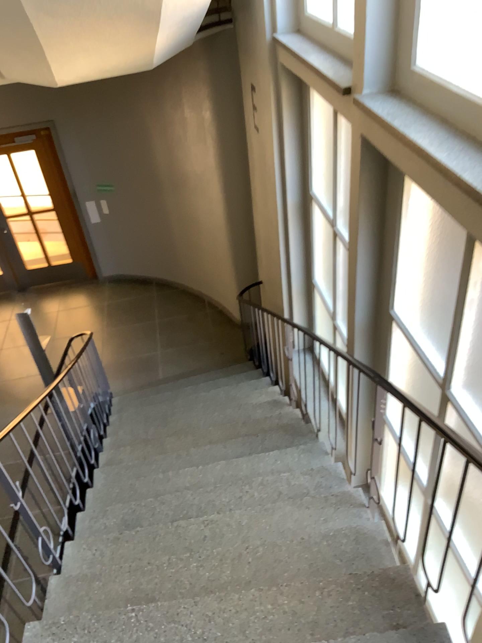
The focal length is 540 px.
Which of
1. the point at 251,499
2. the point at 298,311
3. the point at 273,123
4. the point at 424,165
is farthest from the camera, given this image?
the point at 298,311

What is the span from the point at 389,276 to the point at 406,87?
983 mm

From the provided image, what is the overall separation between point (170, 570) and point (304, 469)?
1178 millimetres

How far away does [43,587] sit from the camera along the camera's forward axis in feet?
7.78

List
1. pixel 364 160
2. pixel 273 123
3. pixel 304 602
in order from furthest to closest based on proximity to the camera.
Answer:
1. pixel 273 123
2. pixel 364 160
3. pixel 304 602

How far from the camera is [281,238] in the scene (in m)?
4.77

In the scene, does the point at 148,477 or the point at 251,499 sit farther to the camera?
the point at 148,477

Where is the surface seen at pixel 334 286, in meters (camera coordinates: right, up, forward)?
(0.72, 0.22, 4.11)

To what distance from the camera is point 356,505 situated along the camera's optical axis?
2.89 m

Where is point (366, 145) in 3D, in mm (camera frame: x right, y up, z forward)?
(583, 776, 2475)

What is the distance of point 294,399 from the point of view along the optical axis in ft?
15.0

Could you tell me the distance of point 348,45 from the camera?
2.82 metres

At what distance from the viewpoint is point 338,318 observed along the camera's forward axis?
4098mm

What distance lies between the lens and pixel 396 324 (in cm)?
296

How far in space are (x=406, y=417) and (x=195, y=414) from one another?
283 centimetres

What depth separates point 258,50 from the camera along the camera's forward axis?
14.1 ft

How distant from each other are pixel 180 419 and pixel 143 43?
117 inches

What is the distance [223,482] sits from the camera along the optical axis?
3373mm

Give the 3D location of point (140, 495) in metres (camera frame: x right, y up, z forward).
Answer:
(-0.62, -1.13, 3.39)

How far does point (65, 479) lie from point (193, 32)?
3.27m

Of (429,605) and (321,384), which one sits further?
(321,384)

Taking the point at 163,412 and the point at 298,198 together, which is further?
the point at 163,412

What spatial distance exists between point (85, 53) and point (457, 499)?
354 cm
